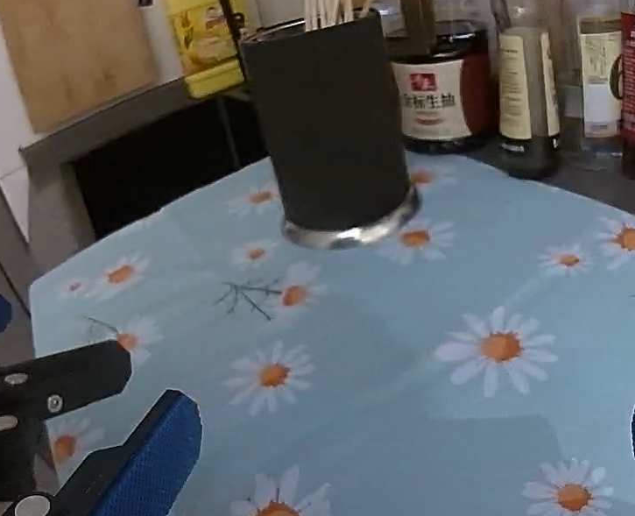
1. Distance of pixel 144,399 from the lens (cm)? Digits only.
33
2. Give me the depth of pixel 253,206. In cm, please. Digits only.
52
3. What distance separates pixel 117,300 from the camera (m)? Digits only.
0.44
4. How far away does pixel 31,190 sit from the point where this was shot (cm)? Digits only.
80
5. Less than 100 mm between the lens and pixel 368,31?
no
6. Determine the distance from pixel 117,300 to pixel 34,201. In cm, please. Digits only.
41
